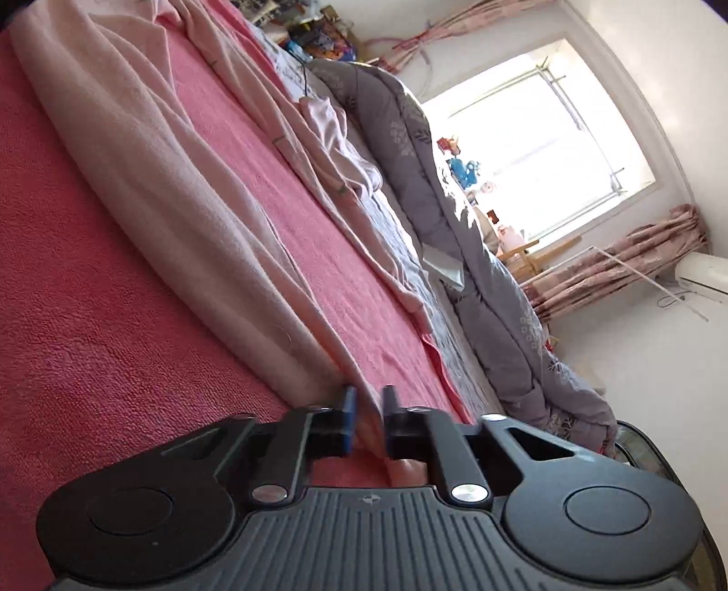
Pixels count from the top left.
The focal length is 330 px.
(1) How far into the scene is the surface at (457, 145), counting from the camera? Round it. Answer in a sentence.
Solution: The surface at (457, 145) lies at roughly 289 cm from the camera.
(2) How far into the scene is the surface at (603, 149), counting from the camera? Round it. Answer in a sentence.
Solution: The surface at (603, 149) lies at roughly 247 cm from the camera.
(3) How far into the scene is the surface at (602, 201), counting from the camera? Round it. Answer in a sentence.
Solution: The surface at (602, 201) lies at roughly 263 cm from the camera.
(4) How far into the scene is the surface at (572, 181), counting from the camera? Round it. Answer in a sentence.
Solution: The surface at (572, 181) lies at roughly 272 cm from the camera.
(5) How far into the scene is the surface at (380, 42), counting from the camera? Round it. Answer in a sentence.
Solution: The surface at (380, 42) lies at roughly 216 cm from the camera.
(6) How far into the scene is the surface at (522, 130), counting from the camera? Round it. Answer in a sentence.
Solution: The surface at (522, 130) lies at roughly 276 cm from the camera.
